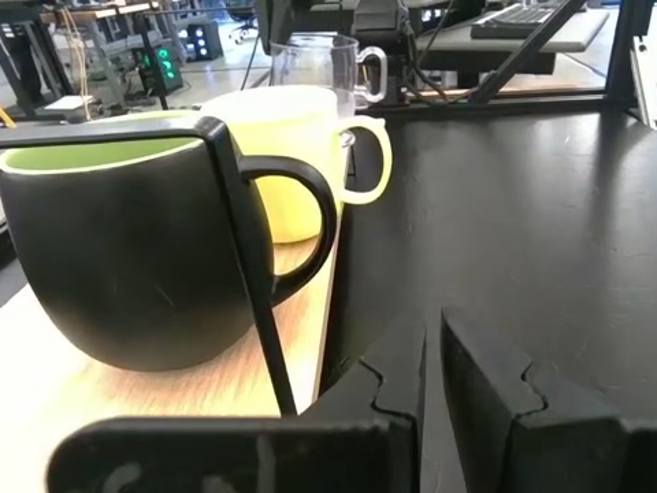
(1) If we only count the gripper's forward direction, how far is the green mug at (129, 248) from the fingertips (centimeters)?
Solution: Around 5.4 centimeters.
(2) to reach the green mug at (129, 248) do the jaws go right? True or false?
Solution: False.
